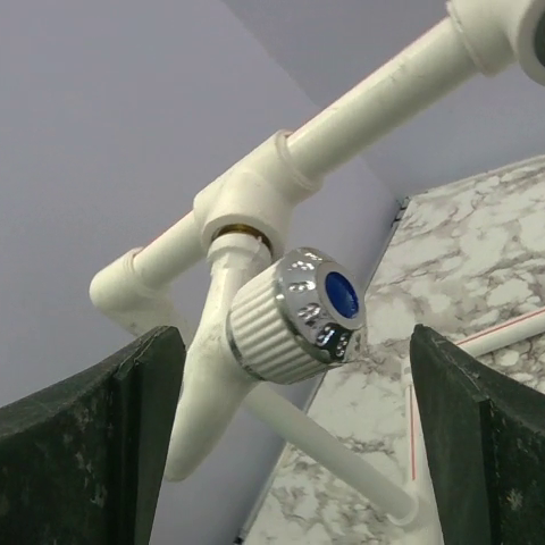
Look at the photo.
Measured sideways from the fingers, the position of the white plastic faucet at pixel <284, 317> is 3 mm left.
